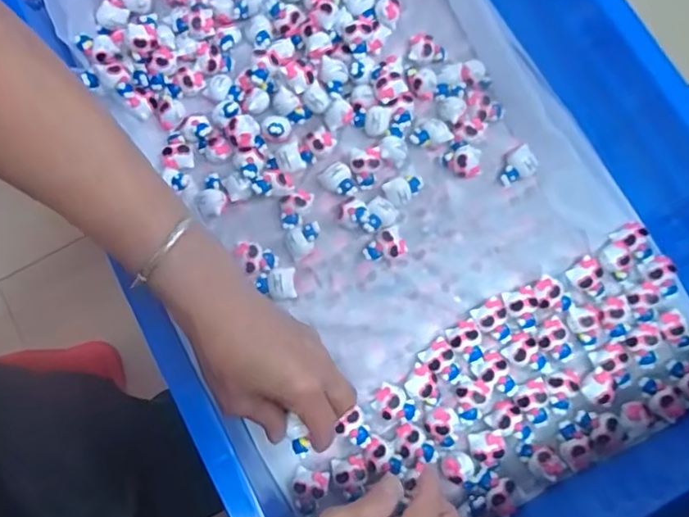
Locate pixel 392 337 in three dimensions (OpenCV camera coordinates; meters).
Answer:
(0.038, 0.064, 0.460)

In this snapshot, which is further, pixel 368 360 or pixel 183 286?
pixel 368 360

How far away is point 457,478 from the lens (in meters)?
0.416

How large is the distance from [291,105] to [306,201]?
0.085 m

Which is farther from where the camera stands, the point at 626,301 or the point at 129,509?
the point at 626,301

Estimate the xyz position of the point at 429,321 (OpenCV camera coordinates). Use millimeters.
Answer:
(69, 52, 466)

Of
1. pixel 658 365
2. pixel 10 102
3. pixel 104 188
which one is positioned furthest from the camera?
pixel 658 365

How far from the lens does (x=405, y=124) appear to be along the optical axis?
1.623 ft

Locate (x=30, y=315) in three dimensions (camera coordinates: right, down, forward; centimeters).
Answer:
(-55.4, 10.0, 97.3)

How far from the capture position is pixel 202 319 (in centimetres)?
31.7

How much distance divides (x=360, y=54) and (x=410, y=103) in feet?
0.200

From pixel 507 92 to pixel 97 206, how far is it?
36.4cm

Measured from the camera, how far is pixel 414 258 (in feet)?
1.566

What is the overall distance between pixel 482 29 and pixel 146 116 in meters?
0.311

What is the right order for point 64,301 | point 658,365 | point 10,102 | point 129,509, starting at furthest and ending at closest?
1. point 64,301
2. point 658,365
3. point 129,509
4. point 10,102

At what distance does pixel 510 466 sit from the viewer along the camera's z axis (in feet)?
1.455

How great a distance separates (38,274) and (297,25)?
0.733 metres

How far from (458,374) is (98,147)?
309 millimetres

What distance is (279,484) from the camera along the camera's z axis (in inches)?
16.53

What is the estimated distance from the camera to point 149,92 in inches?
19.15

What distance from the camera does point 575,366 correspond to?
464 mm

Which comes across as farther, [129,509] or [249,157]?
[249,157]

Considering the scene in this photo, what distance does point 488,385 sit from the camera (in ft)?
1.442
